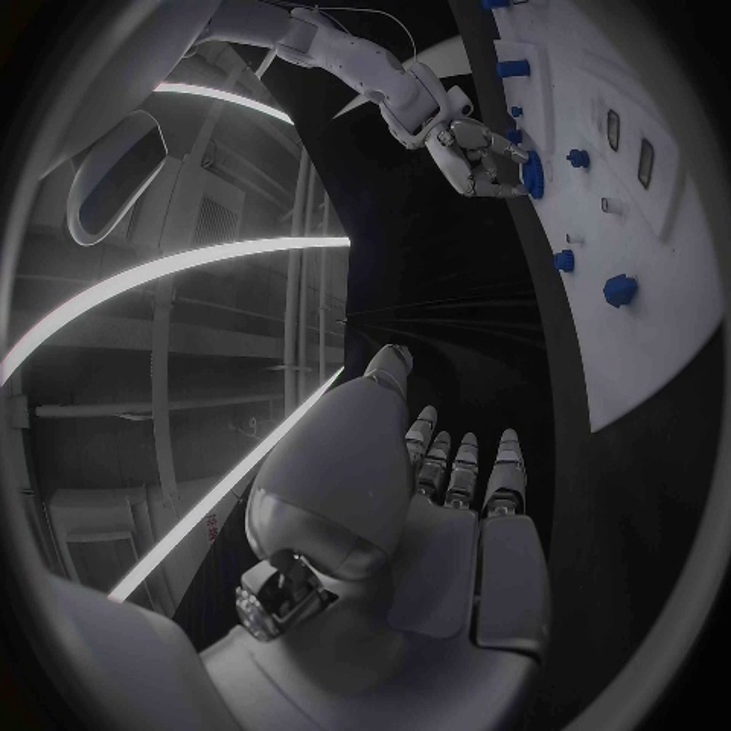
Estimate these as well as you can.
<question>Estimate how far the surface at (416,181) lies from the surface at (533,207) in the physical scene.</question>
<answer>~1101 millimetres</answer>
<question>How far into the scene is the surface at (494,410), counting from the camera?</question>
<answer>~747 millimetres</answer>
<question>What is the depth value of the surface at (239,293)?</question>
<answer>~2030 millimetres</answer>
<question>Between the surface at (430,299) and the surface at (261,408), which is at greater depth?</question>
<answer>the surface at (261,408)</answer>
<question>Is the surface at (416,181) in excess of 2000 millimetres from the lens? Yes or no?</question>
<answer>no</answer>
